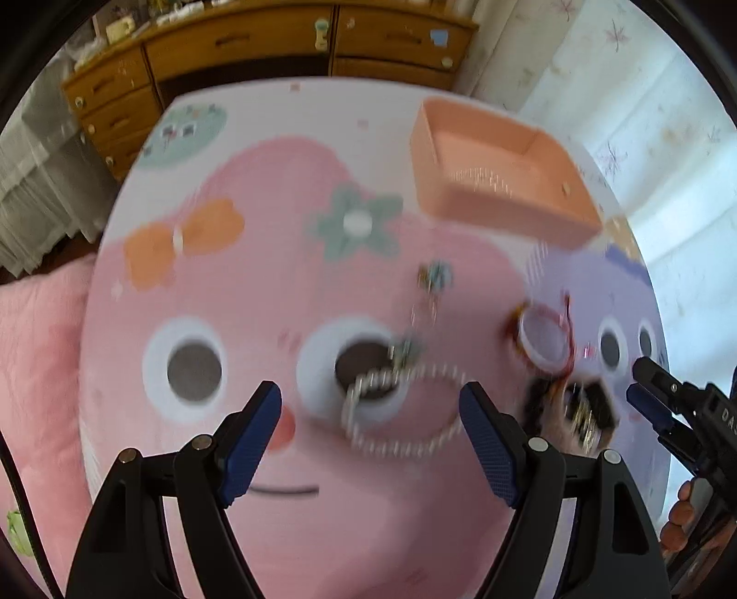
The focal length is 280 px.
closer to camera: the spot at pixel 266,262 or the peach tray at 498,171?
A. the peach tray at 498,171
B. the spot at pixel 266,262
B
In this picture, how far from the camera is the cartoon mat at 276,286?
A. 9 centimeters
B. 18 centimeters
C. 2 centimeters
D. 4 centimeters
B
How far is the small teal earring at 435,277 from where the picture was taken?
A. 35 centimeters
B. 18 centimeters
B
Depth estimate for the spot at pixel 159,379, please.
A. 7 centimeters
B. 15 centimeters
B
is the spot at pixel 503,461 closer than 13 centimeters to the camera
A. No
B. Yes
B
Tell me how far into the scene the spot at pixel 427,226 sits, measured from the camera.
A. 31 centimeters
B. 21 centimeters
B
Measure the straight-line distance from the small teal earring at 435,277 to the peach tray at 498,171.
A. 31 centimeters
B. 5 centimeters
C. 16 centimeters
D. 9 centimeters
C
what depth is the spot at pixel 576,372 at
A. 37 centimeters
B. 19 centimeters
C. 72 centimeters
B
